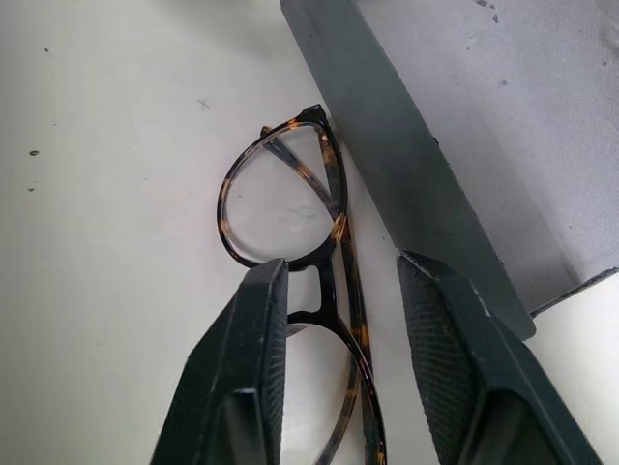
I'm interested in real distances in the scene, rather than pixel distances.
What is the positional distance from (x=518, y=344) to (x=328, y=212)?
0.087m

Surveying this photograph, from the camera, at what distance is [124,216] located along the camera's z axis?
0.439 ft

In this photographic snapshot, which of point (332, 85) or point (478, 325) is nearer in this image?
point (478, 325)

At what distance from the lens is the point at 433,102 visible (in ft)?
0.515

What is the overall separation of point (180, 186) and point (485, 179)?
4.56 inches

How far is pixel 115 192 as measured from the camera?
136mm

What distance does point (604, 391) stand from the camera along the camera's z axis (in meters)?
0.130

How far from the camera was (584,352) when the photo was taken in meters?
0.132

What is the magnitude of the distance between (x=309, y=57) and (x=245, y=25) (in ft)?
0.116

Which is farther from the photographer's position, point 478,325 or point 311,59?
point 311,59

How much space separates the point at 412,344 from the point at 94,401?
0.315 ft

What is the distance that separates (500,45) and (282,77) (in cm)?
9.5

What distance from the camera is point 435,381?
0.071 meters

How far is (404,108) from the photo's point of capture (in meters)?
0.112

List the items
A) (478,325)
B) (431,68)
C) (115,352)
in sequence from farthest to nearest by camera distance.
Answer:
1. (431,68)
2. (115,352)
3. (478,325)

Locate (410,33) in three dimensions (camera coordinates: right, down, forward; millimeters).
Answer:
(46, -87, 166)

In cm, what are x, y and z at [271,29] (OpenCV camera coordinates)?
(-1.5, -8.6, 16.2)

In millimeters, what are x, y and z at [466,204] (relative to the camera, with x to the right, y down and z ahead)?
(43, -7, 103)

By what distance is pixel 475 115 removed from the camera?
6.16 inches

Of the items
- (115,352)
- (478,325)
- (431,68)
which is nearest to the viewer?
(478,325)

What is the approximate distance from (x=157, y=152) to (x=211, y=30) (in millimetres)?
59

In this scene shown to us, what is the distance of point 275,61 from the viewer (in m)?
0.158

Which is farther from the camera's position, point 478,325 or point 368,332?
point 368,332
